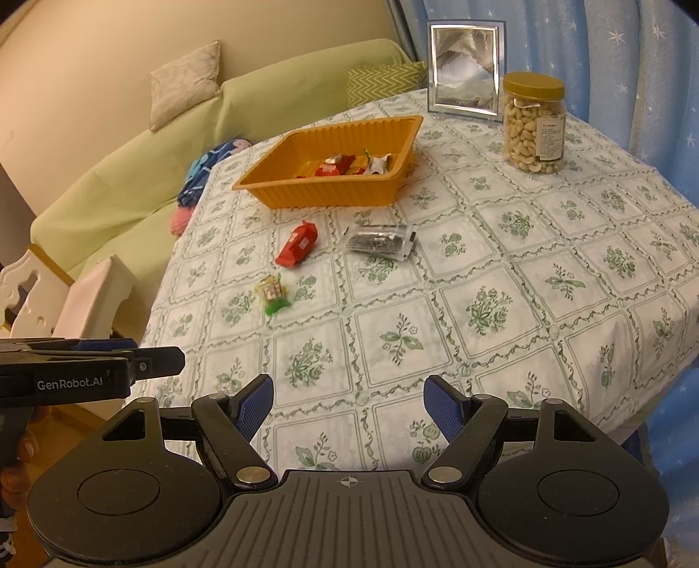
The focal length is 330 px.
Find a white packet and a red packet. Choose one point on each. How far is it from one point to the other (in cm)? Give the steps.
White packet: pixel (389, 241), depth ≈ 35.7 cm
Red packet: pixel (304, 235), depth ≈ 39.7 cm
Difference across the image ≈ 10.1 cm
Depth difference = 39.7 − 35.7 = 4.0 cm
Total distance = √(difference across the image² + depth difference²) = √(10.1² + 4.0²) = 10.9 cm
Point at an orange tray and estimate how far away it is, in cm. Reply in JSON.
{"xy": [333, 136], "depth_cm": 55.0}
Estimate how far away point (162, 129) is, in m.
1.35
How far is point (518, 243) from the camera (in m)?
0.32
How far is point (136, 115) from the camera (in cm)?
138.9
